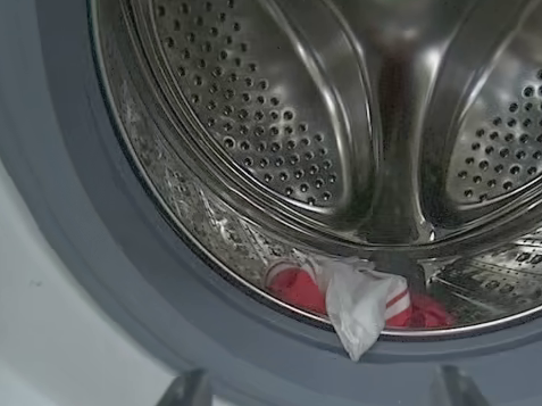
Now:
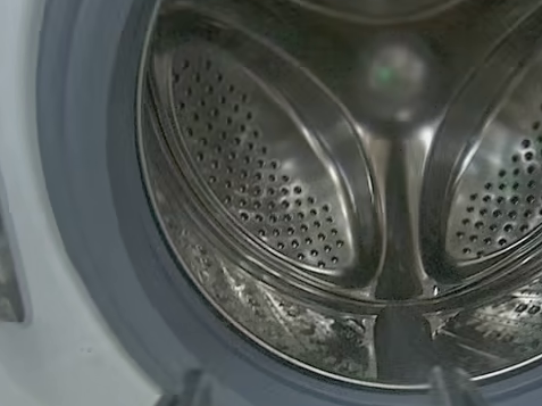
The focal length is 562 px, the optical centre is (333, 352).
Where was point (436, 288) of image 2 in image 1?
[433, 233]
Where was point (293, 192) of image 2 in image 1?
[283, 118]
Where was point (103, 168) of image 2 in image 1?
[34, 38]
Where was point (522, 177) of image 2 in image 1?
[534, 114]
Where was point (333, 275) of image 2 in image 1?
[323, 213]
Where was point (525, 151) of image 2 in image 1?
[539, 84]
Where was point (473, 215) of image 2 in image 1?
[478, 154]
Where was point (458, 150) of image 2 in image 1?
[466, 80]
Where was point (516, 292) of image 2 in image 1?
[518, 241]
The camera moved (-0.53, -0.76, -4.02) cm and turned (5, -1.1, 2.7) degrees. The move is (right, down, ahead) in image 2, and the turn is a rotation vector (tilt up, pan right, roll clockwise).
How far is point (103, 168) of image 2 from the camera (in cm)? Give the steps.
Match in image 1: (34, 38)
Lens distortion: too large to triangulate
Depth by eye ~ 24.1 cm
